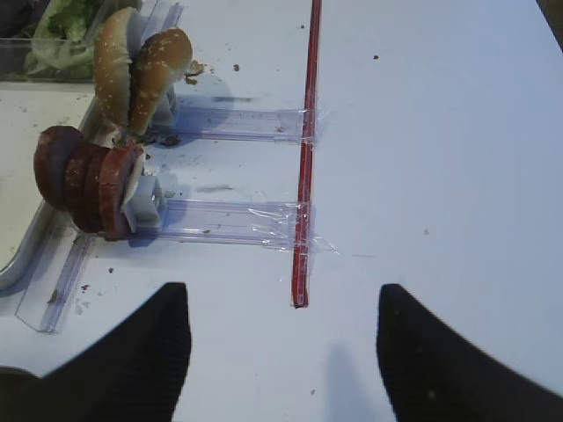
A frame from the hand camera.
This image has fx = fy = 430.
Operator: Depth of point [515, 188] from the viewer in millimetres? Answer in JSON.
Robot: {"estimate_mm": 341}
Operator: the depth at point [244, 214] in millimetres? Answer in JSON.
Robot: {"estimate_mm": 325}
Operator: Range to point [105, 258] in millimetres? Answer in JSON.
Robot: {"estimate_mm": 304}
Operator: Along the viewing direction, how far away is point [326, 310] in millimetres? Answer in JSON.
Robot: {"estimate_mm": 281}
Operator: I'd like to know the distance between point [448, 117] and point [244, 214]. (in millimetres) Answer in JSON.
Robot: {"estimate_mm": 207}
